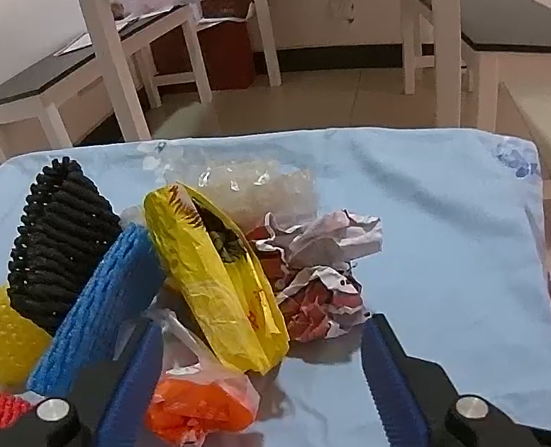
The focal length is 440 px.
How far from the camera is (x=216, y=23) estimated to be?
163.7 centimetres

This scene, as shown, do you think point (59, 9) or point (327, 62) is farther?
point (327, 62)

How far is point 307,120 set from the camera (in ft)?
4.910

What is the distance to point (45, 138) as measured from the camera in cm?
124.0

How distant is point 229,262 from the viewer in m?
0.194

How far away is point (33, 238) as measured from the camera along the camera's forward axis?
164 mm

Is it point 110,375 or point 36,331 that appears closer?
point 110,375

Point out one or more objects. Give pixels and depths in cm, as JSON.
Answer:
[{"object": "yellow plastic bag", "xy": [218, 273], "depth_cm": 18.0}, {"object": "orange wrapper", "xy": [201, 408], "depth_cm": 15.6}]

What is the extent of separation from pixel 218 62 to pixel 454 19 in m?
1.347

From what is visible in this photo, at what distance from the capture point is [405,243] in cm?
25.6

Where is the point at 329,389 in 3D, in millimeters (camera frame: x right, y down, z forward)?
(25, 77, 192)

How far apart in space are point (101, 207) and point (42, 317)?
0.212 feet

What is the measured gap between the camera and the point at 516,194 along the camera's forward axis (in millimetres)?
254

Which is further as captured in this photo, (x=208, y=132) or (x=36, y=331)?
(x=208, y=132)

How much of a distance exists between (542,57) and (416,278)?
619 mm

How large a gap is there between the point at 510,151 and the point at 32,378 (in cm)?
33.4

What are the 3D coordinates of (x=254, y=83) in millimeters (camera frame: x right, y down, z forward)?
(-88, -613, 1842)

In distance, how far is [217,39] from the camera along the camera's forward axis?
1.685 m
